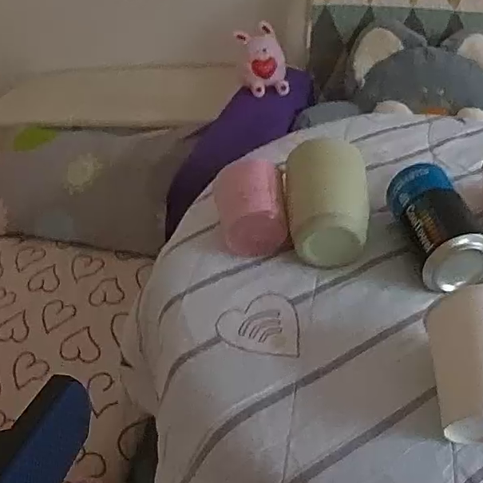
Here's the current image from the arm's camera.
[request] Does the striped white cloth at <310, 479> appear to the left or to the right of the white paper cup at <475, 327> in the frame?
[reply] Left
[request] Is the small pink cup at <248, 187> too wide for the robot's fingers, which open to 0.1 m? Answer yes or no.
[reply] No
[request] Relative position in the image: is the small pink cup at <248, 187> right or left of the white paper cup at <475, 327>?
[reply] Left
[request] The white paper cup at <475, 327> stays put; to reach it, must the small pink cup at <248, 187> move farther from the camera or closer to it?
[reply] Closer
[request] From what you can see on screen, is the striped white cloth at <310, 479> up or down from the white paper cup at <475, 327>?
[reply] Down
